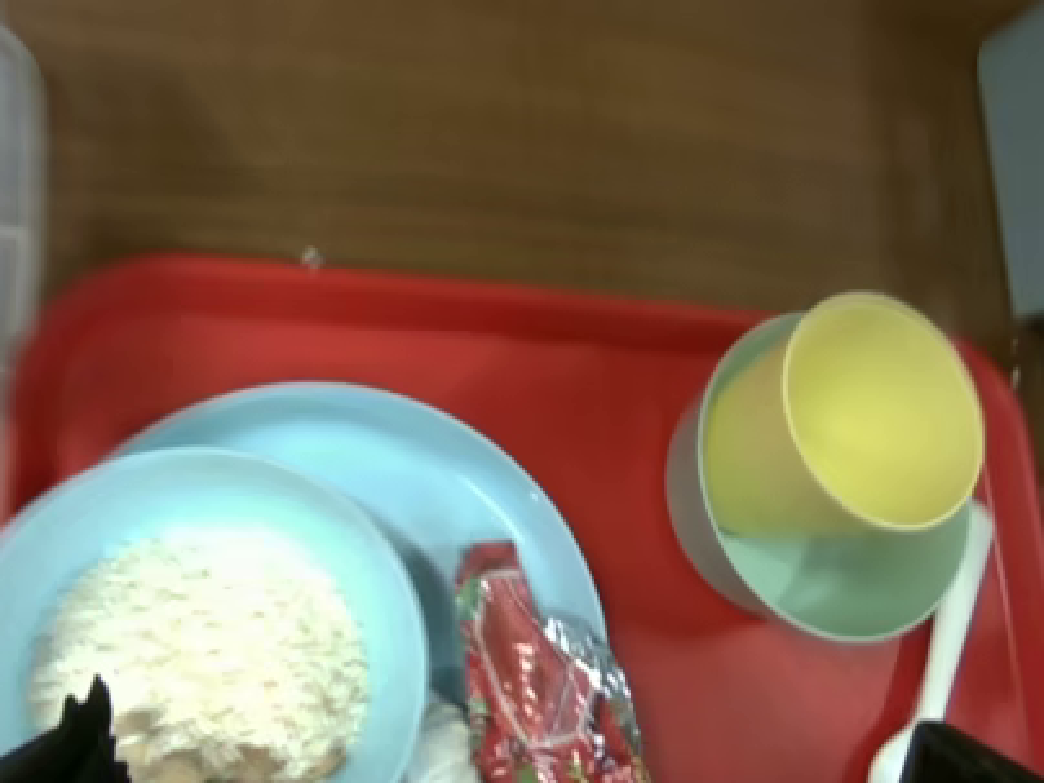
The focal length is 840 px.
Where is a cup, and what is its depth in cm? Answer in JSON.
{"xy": [841, 443], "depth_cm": 26.6}
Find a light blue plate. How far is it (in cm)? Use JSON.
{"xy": [445, 492], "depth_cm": 29.4}
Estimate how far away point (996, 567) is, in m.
0.371
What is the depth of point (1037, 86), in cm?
40.3
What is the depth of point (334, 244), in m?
0.308
